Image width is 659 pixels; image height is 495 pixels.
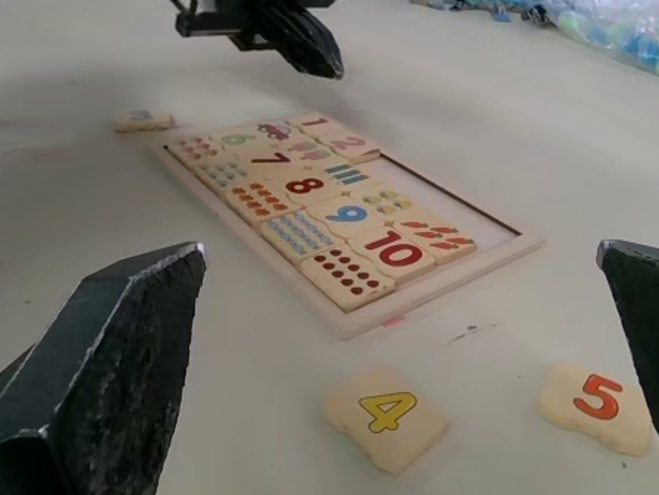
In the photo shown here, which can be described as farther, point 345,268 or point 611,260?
point 345,268

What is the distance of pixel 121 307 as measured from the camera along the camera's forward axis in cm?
7.0

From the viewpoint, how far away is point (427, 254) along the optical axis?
28.1cm

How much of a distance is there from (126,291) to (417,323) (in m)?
0.186

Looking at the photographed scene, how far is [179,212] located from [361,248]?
104 millimetres

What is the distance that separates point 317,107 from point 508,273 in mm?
231

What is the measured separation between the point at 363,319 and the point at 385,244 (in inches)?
2.29

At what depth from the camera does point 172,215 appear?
30.5cm

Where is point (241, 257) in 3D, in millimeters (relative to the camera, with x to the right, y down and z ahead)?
(-44, 4, 278)

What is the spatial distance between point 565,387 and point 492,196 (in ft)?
0.507

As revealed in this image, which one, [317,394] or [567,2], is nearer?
[317,394]

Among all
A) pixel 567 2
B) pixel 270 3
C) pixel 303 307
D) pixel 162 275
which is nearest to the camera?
pixel 162 275

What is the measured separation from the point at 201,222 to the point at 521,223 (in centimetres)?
17.8

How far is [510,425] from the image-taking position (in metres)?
0.200

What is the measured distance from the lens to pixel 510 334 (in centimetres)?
24.2

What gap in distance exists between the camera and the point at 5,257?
10.38 inches

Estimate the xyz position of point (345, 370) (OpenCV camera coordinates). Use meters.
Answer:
(0.005, 0.047, 0.219)

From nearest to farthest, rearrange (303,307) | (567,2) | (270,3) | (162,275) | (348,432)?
(162,275) < (348,432) < (303,307) < (270,3) < (567,2)

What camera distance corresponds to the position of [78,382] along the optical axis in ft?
0.199

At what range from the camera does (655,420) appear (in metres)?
0.088

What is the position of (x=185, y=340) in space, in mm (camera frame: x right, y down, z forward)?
(-24, 15, 94)

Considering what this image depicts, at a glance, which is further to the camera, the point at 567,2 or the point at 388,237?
the point at 567,2

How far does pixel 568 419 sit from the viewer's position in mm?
202
